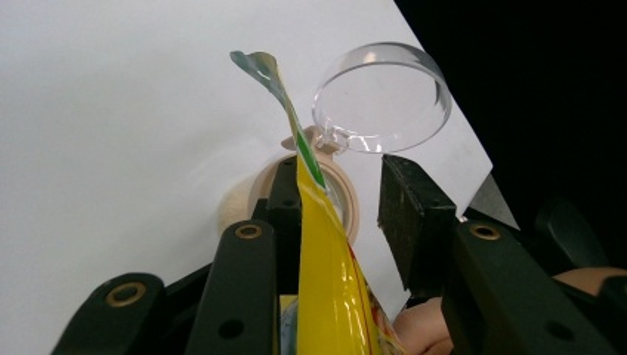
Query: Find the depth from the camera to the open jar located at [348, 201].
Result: The open jar located at [348, 201] sits about 0.233 metres away.
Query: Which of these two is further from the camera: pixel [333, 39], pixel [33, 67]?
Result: It's pixel [333, 39].
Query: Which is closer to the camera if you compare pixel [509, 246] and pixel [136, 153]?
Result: Looks like pixel [509, 246].
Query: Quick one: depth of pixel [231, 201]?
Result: I'd say 0.281 metres.
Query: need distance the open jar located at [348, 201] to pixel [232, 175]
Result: Around 0.113 metres.
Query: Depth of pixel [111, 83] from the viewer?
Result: Approximately 0.249 metres.
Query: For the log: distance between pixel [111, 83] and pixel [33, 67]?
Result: Approximately 0.047 metres.
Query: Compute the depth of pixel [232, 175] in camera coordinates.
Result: Roughly 0.286 metres.
